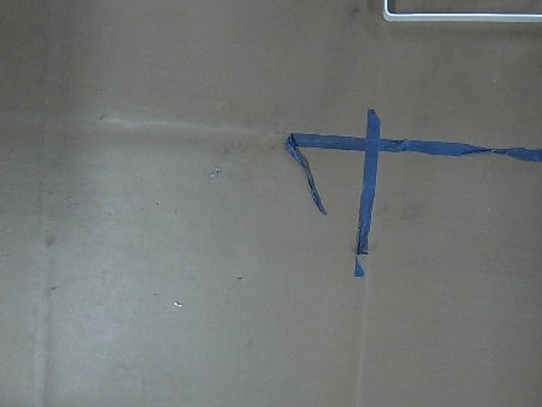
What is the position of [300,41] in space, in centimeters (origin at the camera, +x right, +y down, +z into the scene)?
(2.2, -12.2, 43.5)

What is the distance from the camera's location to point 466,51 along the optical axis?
425 mm

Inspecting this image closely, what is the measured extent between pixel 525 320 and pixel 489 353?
38mm

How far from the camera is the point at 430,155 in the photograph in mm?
430

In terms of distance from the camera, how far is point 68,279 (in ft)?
1.495

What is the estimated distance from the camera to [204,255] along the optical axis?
1.465ft

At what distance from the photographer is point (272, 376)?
0.446m

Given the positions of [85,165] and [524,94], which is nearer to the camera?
[524,94]

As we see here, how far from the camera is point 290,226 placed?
0.440 meters

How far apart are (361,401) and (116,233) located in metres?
0.233

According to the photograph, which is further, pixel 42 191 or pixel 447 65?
pixel 42 191

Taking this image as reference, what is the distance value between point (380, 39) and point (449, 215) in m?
0.143

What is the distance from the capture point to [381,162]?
0.433 metres

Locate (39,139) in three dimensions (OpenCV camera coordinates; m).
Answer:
(-0.177, -0.049, 0.453)

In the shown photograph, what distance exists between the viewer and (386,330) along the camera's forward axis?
437 mm

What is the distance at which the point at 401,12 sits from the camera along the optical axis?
1.400ft

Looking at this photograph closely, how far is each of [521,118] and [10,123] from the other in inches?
15.36

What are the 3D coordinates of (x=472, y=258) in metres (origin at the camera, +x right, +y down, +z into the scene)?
(0.155, 0.042, 0.430)

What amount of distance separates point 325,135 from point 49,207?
22.0cm

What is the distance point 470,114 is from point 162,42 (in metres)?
0.239
